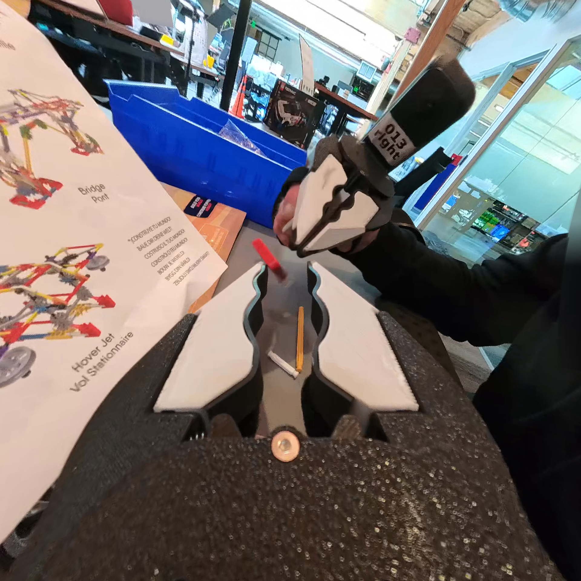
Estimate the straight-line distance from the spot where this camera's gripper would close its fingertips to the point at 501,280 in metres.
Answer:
0.340

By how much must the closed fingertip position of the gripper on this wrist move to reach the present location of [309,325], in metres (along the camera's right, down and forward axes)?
(0.022, 0.057, 0.132)

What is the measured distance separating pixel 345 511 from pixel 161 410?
4.8 cm

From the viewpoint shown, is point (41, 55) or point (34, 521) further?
point (34, 521)

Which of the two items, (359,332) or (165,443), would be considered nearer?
(165,443)

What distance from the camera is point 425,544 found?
3.9 centimetres

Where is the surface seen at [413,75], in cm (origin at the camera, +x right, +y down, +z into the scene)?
(146.1, -254.4, 288.9)

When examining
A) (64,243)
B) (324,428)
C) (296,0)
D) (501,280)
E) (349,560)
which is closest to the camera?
(349,560)

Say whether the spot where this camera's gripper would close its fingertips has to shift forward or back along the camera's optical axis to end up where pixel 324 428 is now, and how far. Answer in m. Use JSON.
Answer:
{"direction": "forward", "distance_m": 0.046}

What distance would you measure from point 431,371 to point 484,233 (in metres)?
5.280

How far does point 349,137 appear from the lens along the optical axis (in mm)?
229

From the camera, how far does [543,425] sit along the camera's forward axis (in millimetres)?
221

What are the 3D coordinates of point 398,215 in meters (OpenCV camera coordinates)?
(0.201, -0.140, 0.453)

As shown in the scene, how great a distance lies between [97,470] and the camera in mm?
51

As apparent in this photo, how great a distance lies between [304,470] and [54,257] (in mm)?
86

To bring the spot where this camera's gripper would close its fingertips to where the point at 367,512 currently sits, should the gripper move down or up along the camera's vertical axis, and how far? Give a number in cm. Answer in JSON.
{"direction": "down", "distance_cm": 5.4}

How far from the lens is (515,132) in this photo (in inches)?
131.51

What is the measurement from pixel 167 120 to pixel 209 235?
171 mm

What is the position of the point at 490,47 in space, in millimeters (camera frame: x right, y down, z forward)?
(3096, -3745, 3764)

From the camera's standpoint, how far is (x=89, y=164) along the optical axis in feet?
0.287

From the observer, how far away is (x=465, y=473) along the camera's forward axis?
0.051 m

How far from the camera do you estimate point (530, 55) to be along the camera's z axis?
297.0cm

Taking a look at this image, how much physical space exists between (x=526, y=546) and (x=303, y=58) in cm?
227.3

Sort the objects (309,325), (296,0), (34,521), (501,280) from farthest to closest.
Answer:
(296,0) → (501,280) → (309,325) → (34,521)

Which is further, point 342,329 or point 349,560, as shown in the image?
point 342,329

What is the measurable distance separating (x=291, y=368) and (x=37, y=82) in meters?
0.217

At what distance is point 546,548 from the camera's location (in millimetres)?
191
